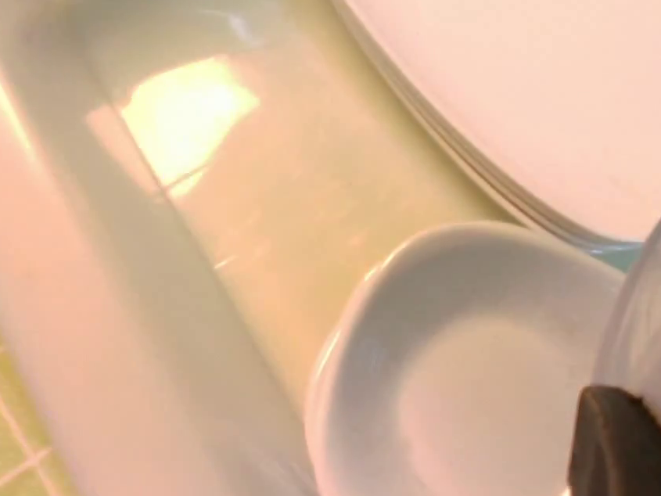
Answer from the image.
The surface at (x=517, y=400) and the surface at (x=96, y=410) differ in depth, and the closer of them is the surface at (x=96, y=410).
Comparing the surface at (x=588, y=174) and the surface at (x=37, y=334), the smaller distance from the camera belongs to the surface at (x=37, y=334).
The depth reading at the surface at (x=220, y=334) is 30.3cm.
